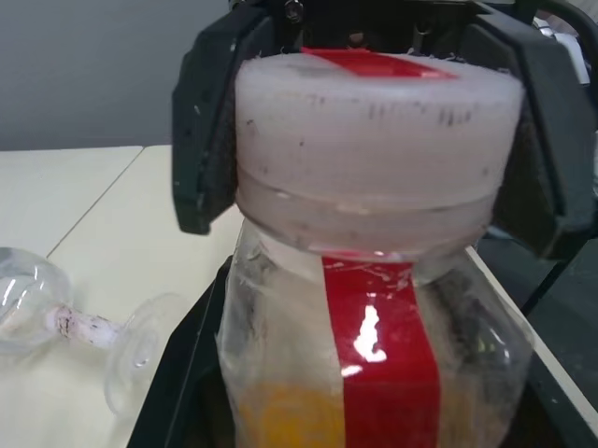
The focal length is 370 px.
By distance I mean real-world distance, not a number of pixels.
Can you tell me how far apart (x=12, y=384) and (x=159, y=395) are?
24.4 centimetres

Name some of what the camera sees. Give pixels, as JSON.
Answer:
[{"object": "small clear plastic bottle", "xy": [375, 355]}]

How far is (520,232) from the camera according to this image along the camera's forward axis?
64 millimetres

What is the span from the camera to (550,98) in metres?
0.060

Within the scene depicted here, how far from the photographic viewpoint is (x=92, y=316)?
0.253 meters

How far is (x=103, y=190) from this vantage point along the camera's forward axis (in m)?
0.466

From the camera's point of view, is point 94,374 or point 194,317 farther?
point 94,374

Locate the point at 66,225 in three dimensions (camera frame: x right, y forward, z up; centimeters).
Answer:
(-25.5, 39.8, 0.2)

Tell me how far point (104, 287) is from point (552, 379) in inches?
12.31

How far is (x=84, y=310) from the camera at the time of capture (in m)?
0.276

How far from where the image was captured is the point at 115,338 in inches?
9.83

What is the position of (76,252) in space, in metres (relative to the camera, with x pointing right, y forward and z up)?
(-0.216, 0.353, -0.025)

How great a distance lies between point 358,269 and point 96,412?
0.223m

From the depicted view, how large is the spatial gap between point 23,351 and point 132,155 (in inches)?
15.02

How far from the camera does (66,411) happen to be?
0.702ft

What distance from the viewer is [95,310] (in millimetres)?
275
